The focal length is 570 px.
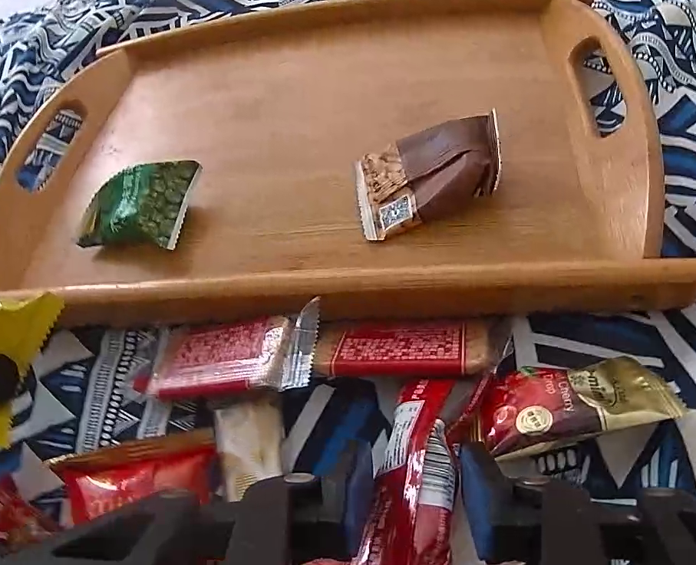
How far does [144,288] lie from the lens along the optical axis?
0.230m

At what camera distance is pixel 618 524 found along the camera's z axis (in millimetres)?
76

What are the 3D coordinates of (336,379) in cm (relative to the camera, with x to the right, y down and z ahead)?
(-0.5, 3.6, 21.2)

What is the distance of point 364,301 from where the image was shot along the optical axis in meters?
0.212

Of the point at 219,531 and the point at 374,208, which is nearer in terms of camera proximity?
the point at 219,531

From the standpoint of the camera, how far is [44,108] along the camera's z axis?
334mm

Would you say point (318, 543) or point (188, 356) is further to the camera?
point (188, 356)

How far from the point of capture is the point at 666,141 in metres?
0.249

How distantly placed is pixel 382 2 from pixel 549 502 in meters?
0.354

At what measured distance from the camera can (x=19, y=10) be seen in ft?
2.295

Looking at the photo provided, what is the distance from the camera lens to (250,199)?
0.279 m

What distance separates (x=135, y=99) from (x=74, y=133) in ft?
0.168

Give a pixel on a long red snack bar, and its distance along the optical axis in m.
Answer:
(412,500), 0.133 m

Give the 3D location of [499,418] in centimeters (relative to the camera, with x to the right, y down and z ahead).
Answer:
(4.7, 4.3, 17.2)

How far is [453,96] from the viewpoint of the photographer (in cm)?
29.6

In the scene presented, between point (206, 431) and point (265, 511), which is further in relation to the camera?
point (206, 431)

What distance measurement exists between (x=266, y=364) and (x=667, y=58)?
0.912 feet

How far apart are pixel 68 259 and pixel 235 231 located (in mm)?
102
